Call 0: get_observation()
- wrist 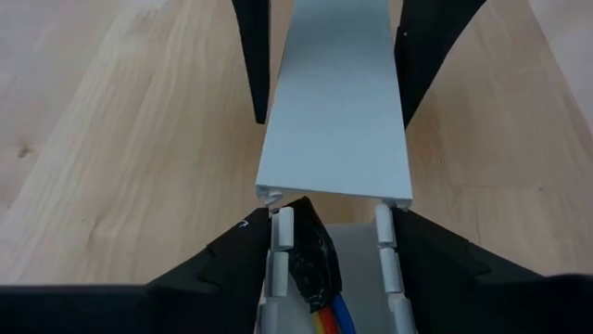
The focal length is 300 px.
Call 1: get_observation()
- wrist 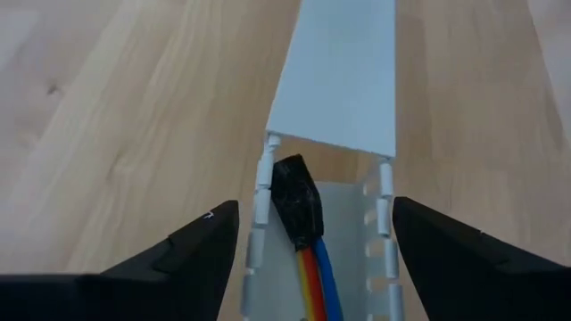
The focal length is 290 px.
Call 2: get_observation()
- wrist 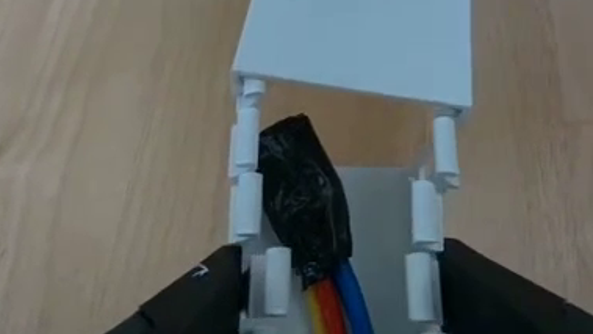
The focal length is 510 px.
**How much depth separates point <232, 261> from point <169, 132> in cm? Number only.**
6

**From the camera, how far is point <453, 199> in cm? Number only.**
15

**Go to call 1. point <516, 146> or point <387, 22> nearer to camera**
point <387, 22>

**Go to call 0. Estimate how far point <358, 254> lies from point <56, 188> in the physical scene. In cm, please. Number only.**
15

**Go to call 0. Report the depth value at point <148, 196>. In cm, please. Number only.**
15

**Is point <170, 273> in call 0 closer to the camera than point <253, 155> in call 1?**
Yes

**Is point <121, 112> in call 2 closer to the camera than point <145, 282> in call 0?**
No

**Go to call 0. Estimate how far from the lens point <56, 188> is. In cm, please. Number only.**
15

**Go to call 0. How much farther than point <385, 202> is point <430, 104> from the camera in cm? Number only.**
10

